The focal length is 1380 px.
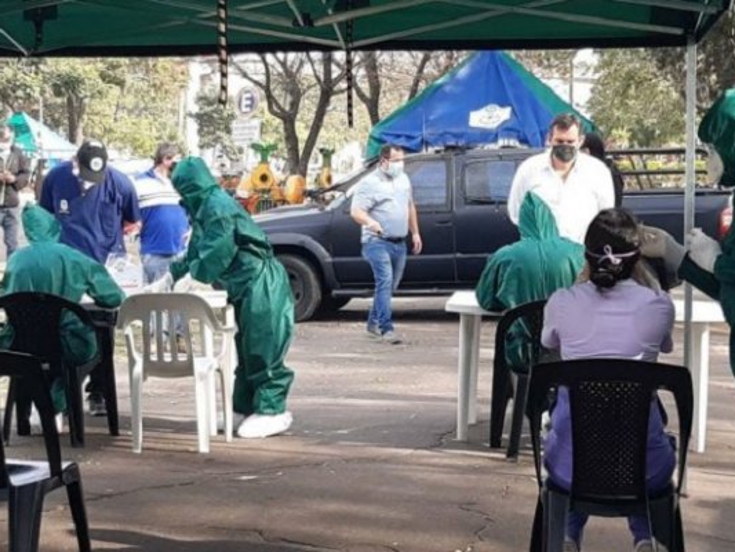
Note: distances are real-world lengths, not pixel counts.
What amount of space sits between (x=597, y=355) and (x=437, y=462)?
2895mm

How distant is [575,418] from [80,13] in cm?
396

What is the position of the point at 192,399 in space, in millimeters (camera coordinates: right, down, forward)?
(-1309, 922, 10286)

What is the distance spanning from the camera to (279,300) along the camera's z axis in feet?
27.7

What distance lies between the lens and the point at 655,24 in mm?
7051

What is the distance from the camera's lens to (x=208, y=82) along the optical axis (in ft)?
227

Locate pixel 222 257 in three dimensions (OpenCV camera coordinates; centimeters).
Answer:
(-86, -11, 815)

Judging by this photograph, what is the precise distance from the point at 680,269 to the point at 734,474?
8.44 feet

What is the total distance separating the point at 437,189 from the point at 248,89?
12.1m

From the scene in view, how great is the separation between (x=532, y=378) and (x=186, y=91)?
71425mm

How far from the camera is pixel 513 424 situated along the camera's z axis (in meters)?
7.78

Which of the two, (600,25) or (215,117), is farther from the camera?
(215,117)

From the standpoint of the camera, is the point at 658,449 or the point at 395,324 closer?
the point at 658,449

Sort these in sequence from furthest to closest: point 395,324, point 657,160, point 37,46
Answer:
point 657,160 → point 395,324 → point 37,46

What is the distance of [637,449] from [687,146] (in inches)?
108

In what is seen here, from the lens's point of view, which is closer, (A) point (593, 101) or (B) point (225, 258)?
(B) point (225, 258)

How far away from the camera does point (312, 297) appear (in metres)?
15.1

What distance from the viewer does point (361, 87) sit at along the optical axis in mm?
39531

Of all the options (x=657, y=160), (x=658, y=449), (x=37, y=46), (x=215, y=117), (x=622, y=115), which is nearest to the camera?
(x=658, y=449)

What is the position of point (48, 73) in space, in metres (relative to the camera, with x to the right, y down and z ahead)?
(-12.31, -7.81, 53.19)

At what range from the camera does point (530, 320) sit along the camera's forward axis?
24.2 ft

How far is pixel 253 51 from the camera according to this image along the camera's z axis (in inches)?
320

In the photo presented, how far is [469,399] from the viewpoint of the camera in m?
8.45
